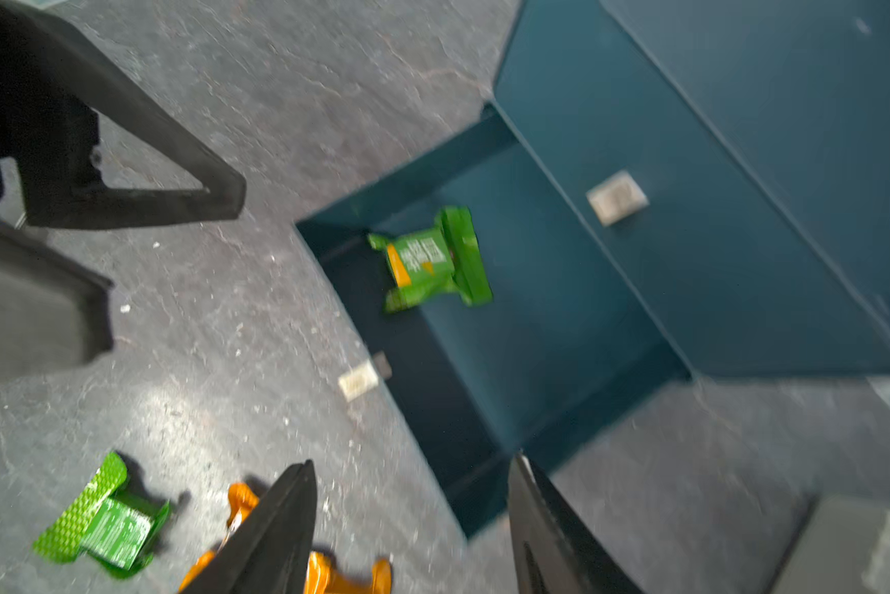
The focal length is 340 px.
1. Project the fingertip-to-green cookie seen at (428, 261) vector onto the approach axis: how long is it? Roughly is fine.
Around 16 cm.
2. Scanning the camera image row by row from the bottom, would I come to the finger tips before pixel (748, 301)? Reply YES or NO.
YES.
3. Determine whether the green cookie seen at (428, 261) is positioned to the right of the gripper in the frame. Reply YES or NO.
YES.
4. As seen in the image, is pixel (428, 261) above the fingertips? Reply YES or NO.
YES.
